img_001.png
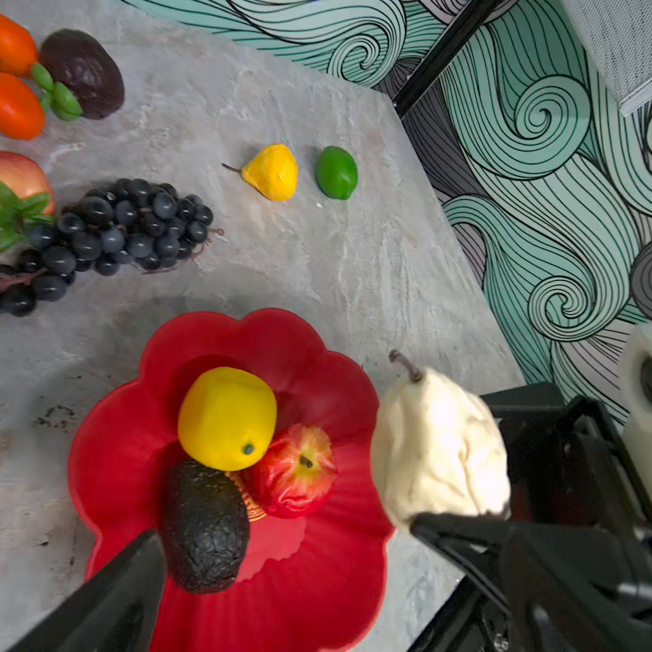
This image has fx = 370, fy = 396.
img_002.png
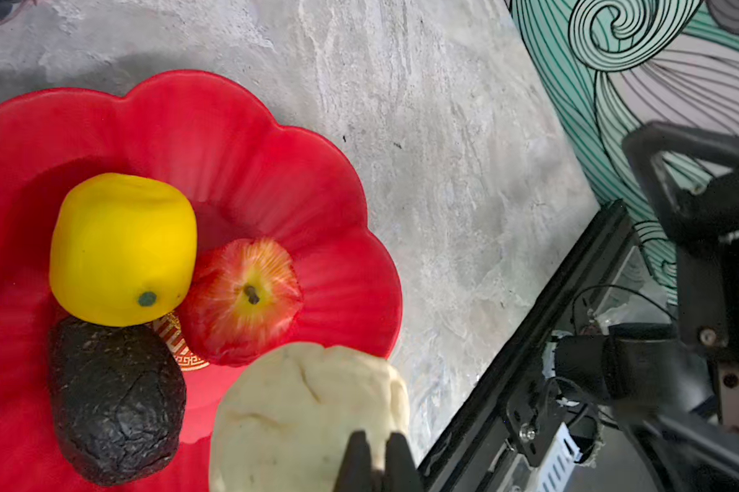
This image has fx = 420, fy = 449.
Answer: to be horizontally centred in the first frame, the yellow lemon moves right.
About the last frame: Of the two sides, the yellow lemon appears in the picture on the left.
